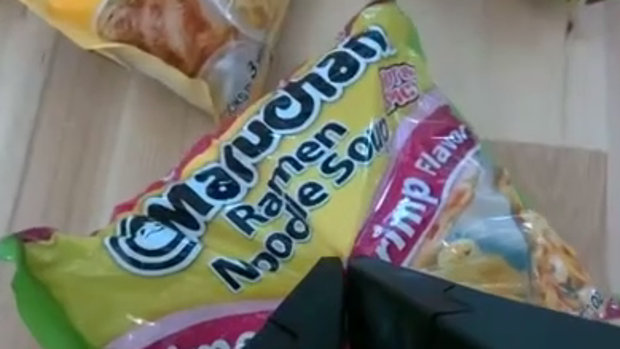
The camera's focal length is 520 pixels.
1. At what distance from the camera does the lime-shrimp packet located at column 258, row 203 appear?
0.126 m.
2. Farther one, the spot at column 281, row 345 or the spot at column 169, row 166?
The spot at column 169, row 166.
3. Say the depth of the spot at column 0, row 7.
0.212 m.
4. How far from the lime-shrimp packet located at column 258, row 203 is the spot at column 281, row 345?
0.062 m.
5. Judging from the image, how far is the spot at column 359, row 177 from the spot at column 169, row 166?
0.088 m.
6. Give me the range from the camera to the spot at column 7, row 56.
0.205 m.
